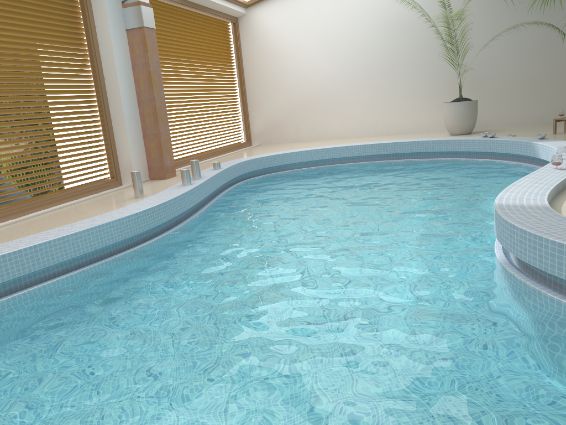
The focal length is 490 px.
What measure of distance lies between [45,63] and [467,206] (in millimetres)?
5356

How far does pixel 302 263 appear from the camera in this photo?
376 cm

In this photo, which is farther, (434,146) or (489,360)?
(434,146)

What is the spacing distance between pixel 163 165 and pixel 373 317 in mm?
5348

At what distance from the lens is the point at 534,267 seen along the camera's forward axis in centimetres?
304

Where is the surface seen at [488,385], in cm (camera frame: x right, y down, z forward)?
(84, 71, 201)

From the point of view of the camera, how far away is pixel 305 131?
11.7 metres

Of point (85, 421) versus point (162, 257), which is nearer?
point (85, 421)

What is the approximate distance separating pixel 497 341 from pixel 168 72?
8.07 metres

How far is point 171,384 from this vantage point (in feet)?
7.39

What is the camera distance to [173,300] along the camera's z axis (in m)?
3.27

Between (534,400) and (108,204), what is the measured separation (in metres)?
4.95

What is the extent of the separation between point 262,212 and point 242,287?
2375 millimetres

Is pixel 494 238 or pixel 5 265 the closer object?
pixel 5 265

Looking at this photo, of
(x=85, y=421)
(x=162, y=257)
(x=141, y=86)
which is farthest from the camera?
(x=141, y=86)

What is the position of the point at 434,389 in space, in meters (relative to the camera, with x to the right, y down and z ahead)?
(0.62, 0.73, 2.01)

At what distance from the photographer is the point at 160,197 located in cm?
537

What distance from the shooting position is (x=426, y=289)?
3035 mm

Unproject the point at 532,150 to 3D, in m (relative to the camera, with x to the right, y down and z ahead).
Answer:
(3.50, -0.87, 6.90)

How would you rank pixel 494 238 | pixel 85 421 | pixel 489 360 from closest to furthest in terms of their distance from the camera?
1. pixel 85 421
2. pixel 489 360
3. pixel 494 238

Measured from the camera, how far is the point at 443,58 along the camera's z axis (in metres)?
10.4

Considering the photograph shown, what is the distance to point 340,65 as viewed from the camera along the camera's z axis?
11088 millimetres

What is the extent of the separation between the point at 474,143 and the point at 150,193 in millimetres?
5205
